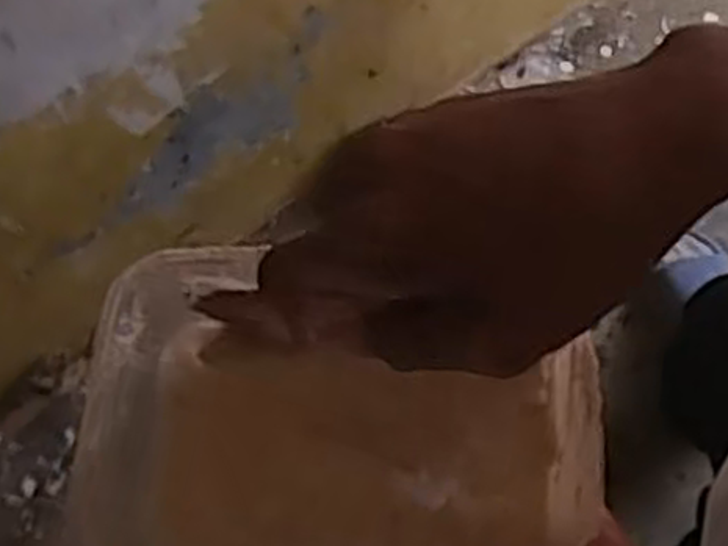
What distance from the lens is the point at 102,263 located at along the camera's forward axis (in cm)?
133.4

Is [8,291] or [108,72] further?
[8,291]

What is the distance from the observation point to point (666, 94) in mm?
317

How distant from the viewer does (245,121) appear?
51.16 inches

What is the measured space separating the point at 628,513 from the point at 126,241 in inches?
26.84

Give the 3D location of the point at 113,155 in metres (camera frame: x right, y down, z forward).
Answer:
(-0.258, -0.121, 1.178)

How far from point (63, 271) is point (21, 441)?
24.9cm

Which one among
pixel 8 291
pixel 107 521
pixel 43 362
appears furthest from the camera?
pixel 43 362

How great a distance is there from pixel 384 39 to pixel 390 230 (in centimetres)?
104.9

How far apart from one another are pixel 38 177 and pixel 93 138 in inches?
2.54

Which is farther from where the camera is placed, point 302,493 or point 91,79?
point 91,79

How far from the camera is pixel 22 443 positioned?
4.648 feet

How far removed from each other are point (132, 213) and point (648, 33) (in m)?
0.747

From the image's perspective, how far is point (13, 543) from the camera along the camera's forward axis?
1.407 meters

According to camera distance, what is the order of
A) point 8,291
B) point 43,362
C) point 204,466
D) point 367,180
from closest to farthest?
point 367,180, point 204,466, point 8,291, point 43,362

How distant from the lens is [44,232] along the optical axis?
1205 millimetres

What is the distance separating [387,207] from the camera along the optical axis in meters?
0.319

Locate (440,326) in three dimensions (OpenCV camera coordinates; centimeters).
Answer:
(2.2, 1.6, 32.9)

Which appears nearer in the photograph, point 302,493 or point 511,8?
point 302,493

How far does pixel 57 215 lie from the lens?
120.0 centimetres

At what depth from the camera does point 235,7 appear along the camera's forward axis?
107.1cm

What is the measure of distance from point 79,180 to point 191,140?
0.148 meters

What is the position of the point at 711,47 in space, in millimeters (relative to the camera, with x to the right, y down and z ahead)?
(100, -65, 320)
